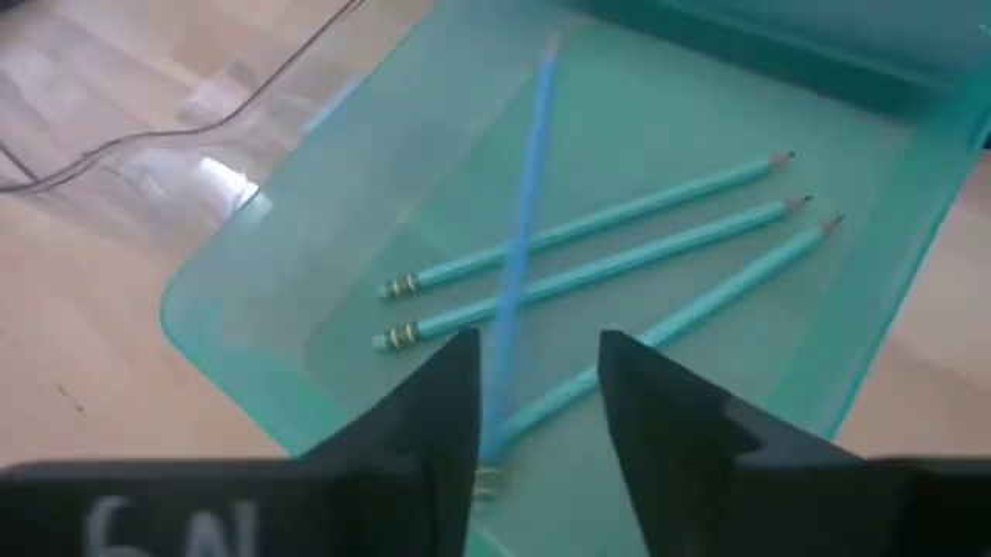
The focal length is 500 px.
How far do the fingertips need to slide left or right to match up with the teal tray @ x=248, y=348? Reply in plain English.
=> Measured left/right from the fingertips, the teal tray @ x=248, y=348 sits 0.126m to the left.
Give the depth of the teal tray @ x=248, y=348 relative to the camera. Reply in plain English.
=> The estimated depth of the teal tray @ x=248, y=348 from the camera is 0.231m.
In a straight line, how far is the blue pencil @ x=519, y=262 from the fingertips? Reply in plain English.
=> The blue pencil @ x=519, y=262 is located 0.119m from the end effector's fingertips.
